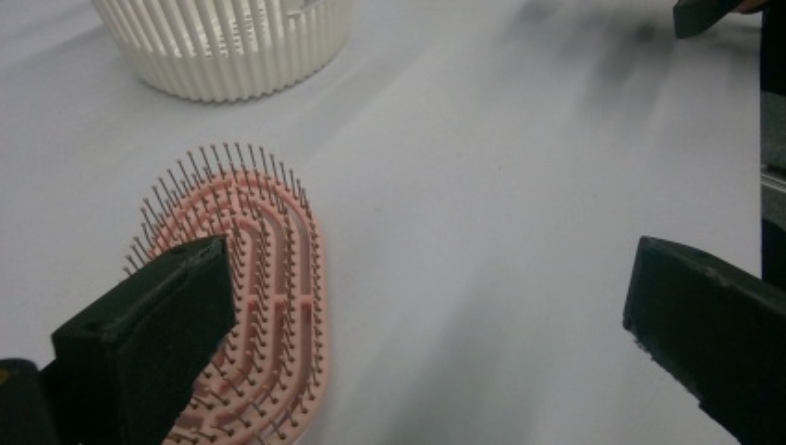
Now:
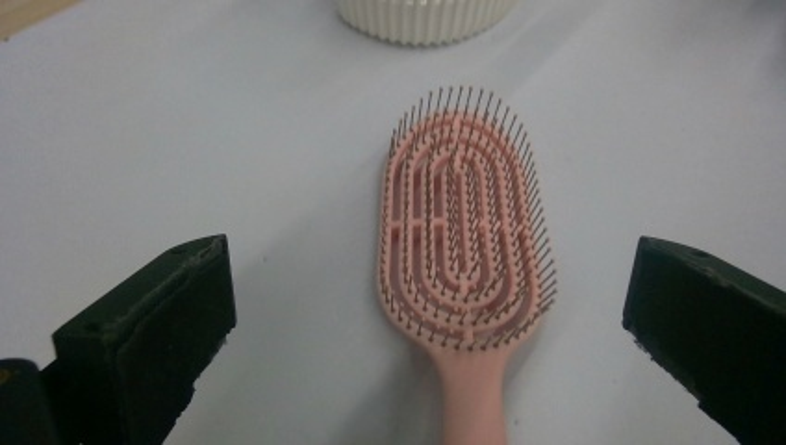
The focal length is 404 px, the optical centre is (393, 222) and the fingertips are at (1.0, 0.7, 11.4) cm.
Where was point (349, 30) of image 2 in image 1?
[147, 90]
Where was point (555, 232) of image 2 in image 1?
[355, 296]
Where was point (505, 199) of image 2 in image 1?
[287, 266]
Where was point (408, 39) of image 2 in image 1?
[211, 96]
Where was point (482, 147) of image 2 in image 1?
[267, 209]
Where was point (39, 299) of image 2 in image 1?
out of view
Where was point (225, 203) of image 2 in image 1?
out of view
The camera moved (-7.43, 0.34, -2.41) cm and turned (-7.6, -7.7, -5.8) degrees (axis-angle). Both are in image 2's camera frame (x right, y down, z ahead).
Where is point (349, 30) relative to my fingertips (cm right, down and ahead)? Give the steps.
Same point in image 1: (147, 90)
Lens distortion: small
Corrected for the turn = (147, 90) rotated by (7.6, 7.7, 5.8) degrees = (222, 17)
Disparity in x = 222 − 349 = -127 px
Pixels from centre = 222 − 393 = -171 px
Depth = (focal length × move right − pixels from centre × move ahead) / disparity = (404 × (-7.43) − (-171) × (-2.41)) / (-127) = (-3001.72 − 412.11) / (-127) = -3413.83 / (-127) = 26.9 cm
Right of the camera = (x − centre x) × depth / focal length = (349 − 393) × 26.9 / 404 = -2.9 cm
Down from the camera = (y − centre y) × depth / focal length = (30 − 222) × 26.9 / 404 = -12.8 cm
Offset = (right, down, depth) − fingertips = (-2.9, -12.8, 26.9) − (1.0, 0.7, 11.4) = (-3.9, -13.5, 15.5) cm
Between the fingers? no
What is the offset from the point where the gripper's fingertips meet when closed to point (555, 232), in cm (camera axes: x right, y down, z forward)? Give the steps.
Same point in image 1: (355, 296)
Lens distortion: small
Corrected for the turn = (355, 296) rotated by (7.6, 7.7, 5.8) degrees = (405, 240)
Disparity in x = 405 − 555 = -150 px
Pixels from centre = 405 − 393 = 12 px
Depth = (focal length × move right − pixels from centre × move ahead) / disparity = (404 × (-7.43) − 12 × (-2.41)) / (-150) = (-3001.72 − (-28.92)) / (-150) = -2972.8 / (-150) = 19.8 cm
Right of the camera = (x − centre x) × depth / focal length = (555 − 393) × 19.8 / 404 = 7.9 cm
Down from the camera = (y − centre y) × depth / focal length = (232 − 222) × 19.8 / 404 = 0.5 cm
Offset = (right, down, depth) − fingertips = (7.9, 0.5, 19.8) − (1.0, 0.7, 11.4) = (6.9, -0.2, 8.4) cm
Between the fingers? no
